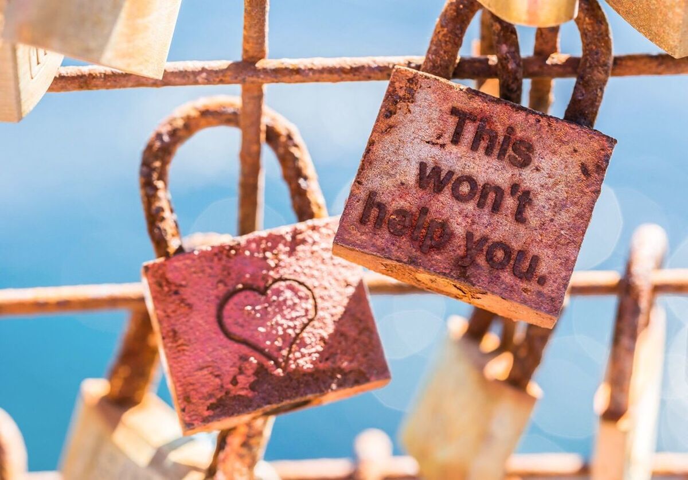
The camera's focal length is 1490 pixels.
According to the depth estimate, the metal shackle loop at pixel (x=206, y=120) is 28.1 cm from the camera.
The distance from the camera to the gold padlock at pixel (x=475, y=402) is 32.9 cm.
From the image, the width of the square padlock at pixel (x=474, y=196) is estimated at 3.7 cm.
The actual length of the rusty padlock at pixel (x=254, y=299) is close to 5.7 cm.
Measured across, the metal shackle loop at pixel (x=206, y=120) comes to 2.9 cm.
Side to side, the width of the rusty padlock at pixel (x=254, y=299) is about 3.8 cm.
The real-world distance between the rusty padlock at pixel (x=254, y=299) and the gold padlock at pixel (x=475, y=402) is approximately 8.0 cm.
